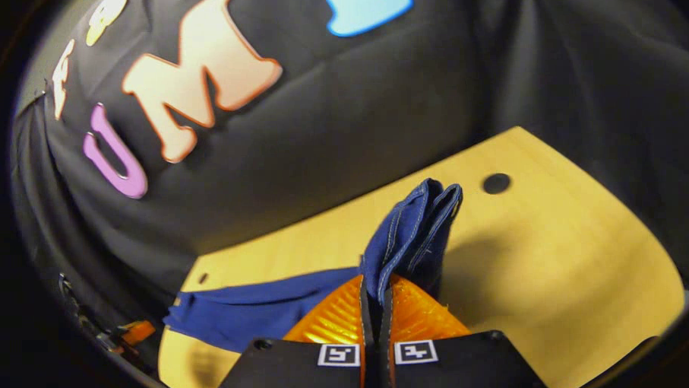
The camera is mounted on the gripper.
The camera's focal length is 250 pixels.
Does pixel x=503, y=62 or pixel x=422, y=338 sit farther from the camera?
A: pixel x=422, y=338 B: pixel x=503, y=62
B
is pixel x=563, y=106 more distant from the lens than pixel x=492, y=249
A: Yes B: No
A
In this picture, how far from the camera is pixel x=351, y=44?
A: 34.6 centimetres B: 73.2 centimetres
A
Find the distance between pixel x=319, y=118 and the camera.
A: 96.1 centimetres B: 63.8 centimetres C: 42.3 centimetres D: 28.1 centimetres
C
So how far away from us is pixel x=403, y=333 in this picture?
A: 8.2 centimetres B: 13.5 centimetres C: 22.3 centimetres
A
What's the length of the vector from pixel x=563, y=106 to pixel x=503, y=62?
A: 29.6 centimetres B: 17.4 centimetres
B
